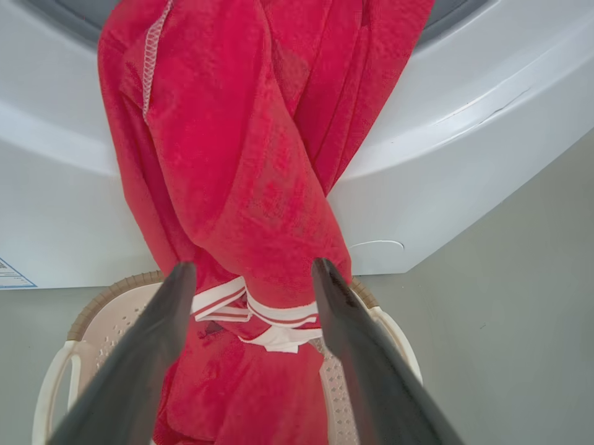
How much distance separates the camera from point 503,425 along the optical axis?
424mm

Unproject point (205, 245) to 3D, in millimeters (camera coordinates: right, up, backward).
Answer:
(-57, -15, -183)

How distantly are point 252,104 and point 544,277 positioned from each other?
66.7cm

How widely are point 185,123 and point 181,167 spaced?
2.4 centimetres

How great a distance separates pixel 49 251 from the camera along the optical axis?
26.9 cm

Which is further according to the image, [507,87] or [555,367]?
[555,367]

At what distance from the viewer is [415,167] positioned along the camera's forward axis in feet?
0.879

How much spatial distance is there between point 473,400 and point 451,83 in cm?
42.5

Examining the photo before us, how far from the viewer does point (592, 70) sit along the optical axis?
0.687 ft

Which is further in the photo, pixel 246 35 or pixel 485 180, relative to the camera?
pixel 485 180

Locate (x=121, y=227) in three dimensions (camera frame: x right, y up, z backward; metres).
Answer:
(-0.159, -0.005, -0.257)

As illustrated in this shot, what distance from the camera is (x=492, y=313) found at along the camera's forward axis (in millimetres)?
515

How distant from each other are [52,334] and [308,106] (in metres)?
0.404

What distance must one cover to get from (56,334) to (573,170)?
1.142m

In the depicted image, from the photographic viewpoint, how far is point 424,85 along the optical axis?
218 millimetres

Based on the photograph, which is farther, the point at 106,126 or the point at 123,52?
the point at 106,126

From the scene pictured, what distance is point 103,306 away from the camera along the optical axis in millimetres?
246

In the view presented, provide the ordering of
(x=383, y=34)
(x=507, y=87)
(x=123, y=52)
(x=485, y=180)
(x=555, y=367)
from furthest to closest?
(x=555, y=367) → (x=485, y=180) → (x=507, y=87) → (x=383, y=34) → (x=123, y=52)

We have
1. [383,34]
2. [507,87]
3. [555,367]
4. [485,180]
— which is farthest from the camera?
[555,367]

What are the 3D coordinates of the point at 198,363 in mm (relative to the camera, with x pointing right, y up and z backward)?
(-98, -141, -292)

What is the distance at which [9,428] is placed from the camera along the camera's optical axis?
0.932 feet

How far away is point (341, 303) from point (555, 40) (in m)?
0.237

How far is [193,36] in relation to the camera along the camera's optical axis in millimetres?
135
